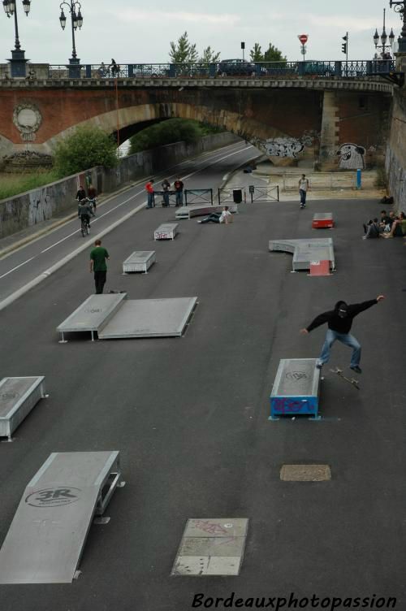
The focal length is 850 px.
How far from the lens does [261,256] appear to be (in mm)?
31438

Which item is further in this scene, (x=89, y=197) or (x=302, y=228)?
(x=89, y=197)

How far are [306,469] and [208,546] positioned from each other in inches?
108

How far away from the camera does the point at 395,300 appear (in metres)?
23.8

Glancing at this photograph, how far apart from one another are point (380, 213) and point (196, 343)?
72.2 ft

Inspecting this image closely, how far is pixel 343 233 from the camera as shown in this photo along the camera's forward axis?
35344 millimetres

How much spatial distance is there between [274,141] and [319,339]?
44922mm

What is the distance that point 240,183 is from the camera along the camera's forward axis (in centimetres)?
5681

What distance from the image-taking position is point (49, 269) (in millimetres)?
30938

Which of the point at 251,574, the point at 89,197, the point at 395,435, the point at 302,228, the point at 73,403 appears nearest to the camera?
the point at 251,574

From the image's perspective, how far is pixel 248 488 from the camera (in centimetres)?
1273

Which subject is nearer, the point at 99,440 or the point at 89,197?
the point at 99,440

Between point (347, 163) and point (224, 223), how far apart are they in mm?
22813

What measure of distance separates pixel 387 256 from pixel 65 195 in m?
21.8

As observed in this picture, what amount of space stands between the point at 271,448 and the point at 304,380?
2220 millimetres

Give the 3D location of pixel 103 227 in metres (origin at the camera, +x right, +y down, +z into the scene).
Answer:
(-4.79, -3.78, 41.00)

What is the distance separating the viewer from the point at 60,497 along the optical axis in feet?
38.7

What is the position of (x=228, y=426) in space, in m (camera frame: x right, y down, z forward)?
(0.46, 2.17, 15.20)

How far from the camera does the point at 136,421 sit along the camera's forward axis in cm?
1570

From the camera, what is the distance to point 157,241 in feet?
118

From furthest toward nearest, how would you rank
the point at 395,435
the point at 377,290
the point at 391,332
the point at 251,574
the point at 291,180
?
1. the point at 291,180
2. the point at 377,290
3. the point at 391,332
4. the point at 395,435
5. the point at 251,574

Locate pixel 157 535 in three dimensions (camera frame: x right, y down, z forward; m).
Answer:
(-0.63, 3.14, 11.59)
